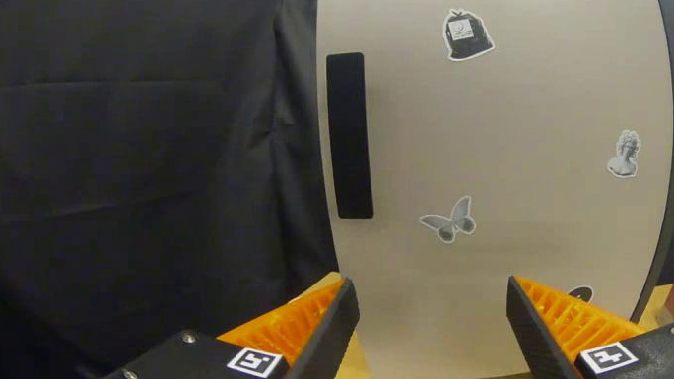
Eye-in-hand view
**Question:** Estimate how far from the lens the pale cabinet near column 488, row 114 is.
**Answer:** About 0.180 meters.

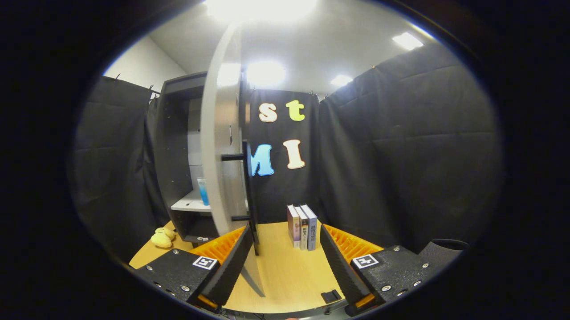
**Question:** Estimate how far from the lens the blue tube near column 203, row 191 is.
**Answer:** About 0.512 meters.

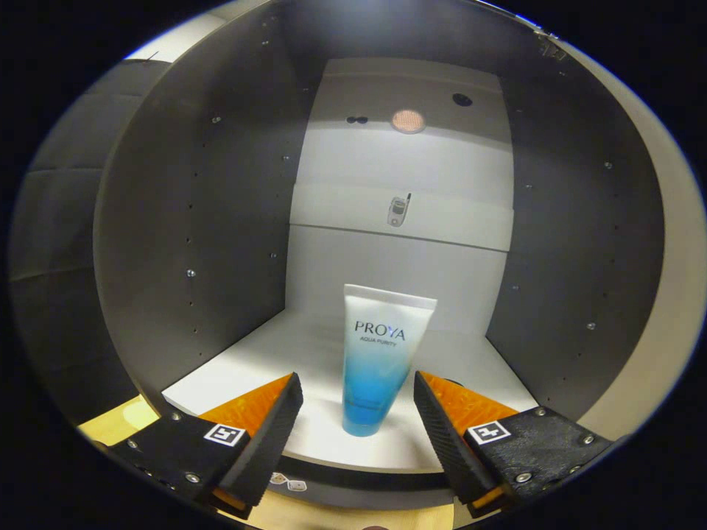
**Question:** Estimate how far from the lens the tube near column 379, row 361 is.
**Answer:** About 0.115 meters.

